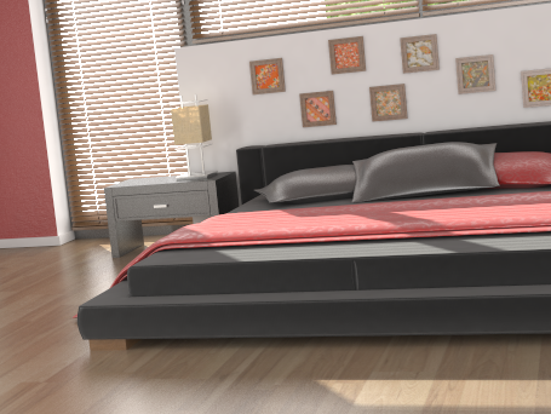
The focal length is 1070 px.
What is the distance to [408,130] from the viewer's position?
624 cm

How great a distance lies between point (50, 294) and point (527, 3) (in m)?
3.12

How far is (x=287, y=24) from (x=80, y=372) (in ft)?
10.7

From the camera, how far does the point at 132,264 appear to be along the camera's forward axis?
15.3 feet

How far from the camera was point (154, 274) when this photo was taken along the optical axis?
4.28m

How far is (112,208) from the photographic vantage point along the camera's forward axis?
6.31m

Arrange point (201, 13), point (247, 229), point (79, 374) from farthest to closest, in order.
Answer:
point (201, 13), point (247, 229), point (79, 374)

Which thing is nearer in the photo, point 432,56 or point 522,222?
point 522,222

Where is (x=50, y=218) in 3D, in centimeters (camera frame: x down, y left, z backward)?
(8, 150, -703)

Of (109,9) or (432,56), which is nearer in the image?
(432,56)

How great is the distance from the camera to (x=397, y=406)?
3.30 metres

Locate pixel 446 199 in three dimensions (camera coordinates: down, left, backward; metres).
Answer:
(-0.04, -0.77, -5.00)

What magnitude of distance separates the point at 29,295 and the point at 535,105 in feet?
9.58

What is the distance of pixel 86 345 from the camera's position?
434cm

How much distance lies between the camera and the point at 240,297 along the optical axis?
412 centimetres

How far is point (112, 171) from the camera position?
23.1 ft

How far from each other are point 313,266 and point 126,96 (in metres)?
3.18

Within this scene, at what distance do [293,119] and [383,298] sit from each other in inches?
104

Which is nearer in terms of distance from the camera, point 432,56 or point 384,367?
point 384,367

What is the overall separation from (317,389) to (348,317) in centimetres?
47

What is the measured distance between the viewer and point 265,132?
6457 millimetres

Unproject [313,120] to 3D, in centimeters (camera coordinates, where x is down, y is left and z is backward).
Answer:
(-51, -22, -637)

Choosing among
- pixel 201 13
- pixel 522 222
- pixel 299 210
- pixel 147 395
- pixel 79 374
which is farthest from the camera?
pixel 201 13
